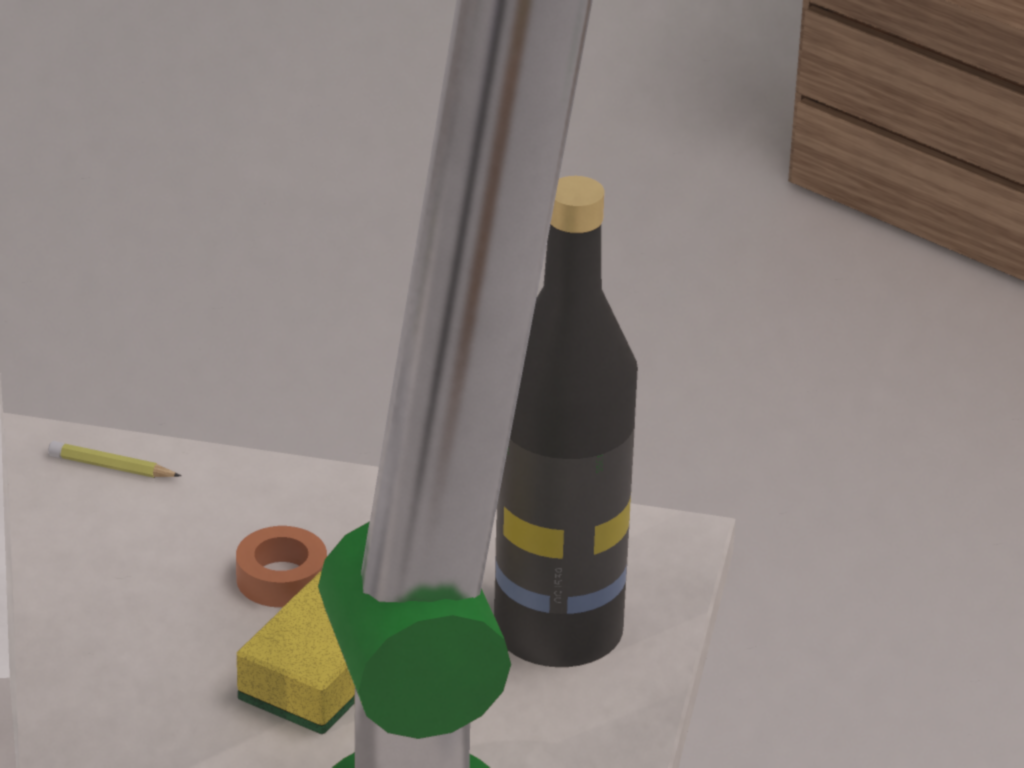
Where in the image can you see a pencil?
[109,460]

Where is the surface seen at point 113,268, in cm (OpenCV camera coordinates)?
(-39.4, -11.4, 356.8)

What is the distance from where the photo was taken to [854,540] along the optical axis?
10.638 ft

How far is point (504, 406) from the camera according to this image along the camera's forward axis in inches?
69.36

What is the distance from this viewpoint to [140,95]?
3.835 meters

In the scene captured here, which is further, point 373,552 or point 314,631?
point 314,631

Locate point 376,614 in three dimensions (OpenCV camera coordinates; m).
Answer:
(-0.068, 0.116, 1.817)

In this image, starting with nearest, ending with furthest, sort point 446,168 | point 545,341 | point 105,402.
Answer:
point 446,168 < point 545,341 < point 105,402

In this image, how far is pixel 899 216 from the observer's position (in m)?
3.638

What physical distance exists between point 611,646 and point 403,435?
35.8cm

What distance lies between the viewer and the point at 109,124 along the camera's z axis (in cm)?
378.6

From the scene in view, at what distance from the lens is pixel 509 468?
79.25 inches

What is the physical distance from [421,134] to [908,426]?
0.685 metres

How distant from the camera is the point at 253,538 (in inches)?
84.05

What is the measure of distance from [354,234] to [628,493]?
1624mm

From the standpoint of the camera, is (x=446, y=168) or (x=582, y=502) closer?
(x=446, y=168)

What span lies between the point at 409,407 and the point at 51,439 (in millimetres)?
537

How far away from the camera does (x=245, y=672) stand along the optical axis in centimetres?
202.9
